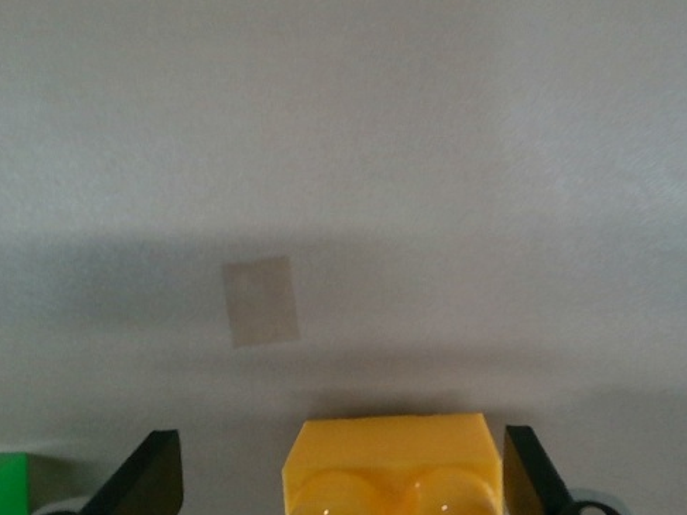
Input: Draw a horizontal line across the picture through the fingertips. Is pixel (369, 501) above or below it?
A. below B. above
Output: A.
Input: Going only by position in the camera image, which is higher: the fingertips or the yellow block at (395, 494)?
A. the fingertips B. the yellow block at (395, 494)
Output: A.
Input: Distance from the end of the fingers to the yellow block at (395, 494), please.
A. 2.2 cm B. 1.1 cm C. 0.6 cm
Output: A.
